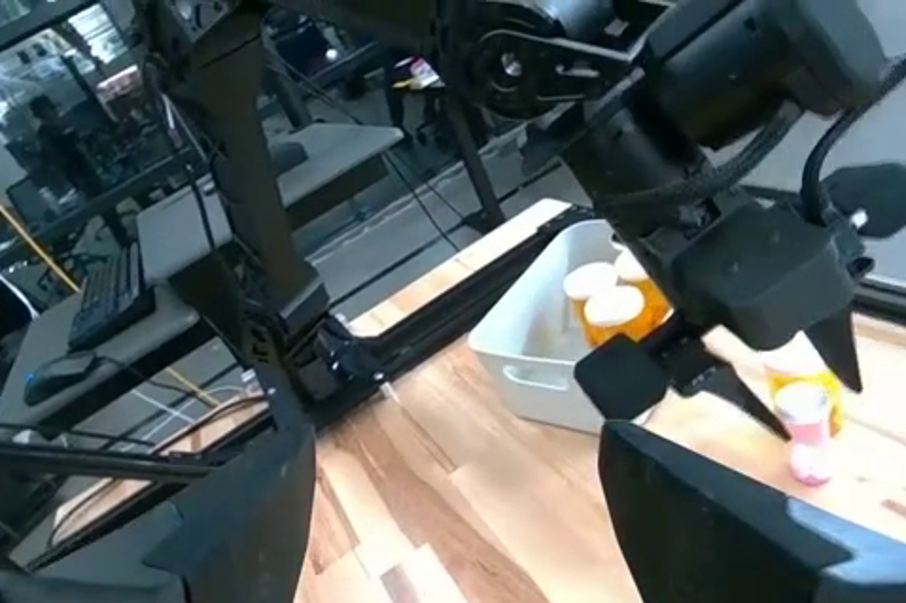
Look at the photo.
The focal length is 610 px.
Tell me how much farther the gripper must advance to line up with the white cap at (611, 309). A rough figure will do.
Approximately 14 in.
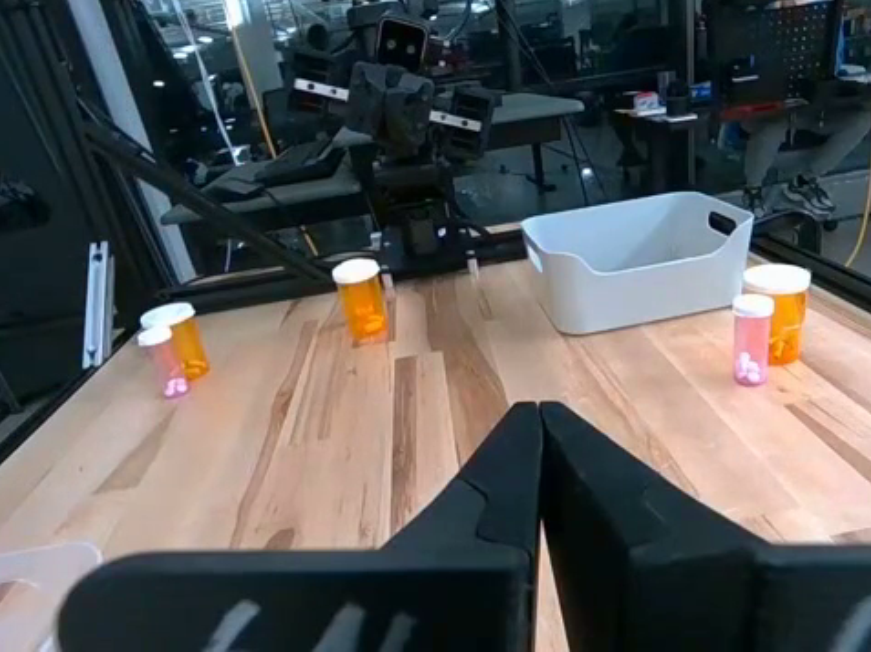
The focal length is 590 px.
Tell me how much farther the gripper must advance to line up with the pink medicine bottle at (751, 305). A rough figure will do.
Approximately 11 in.
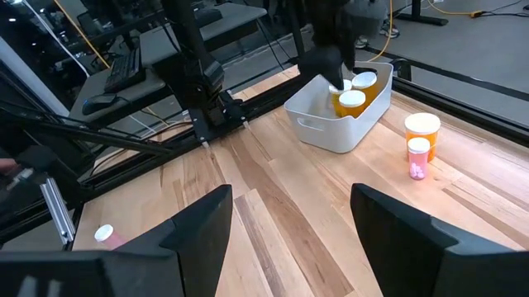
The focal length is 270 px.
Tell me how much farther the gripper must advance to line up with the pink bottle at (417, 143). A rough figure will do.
Approximately 10 in.
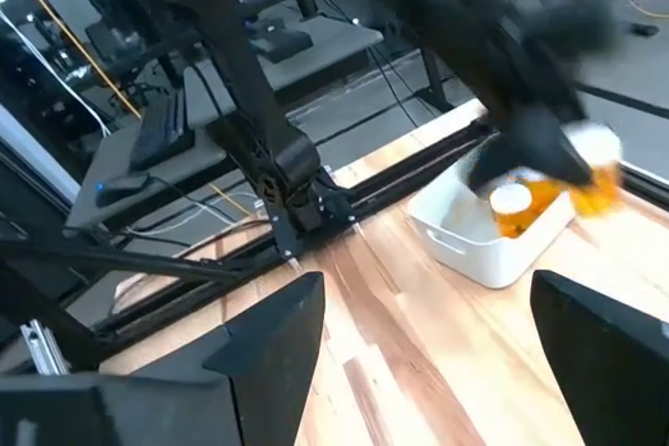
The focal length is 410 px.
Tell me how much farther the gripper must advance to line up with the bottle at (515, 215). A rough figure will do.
Approximately 13 in.
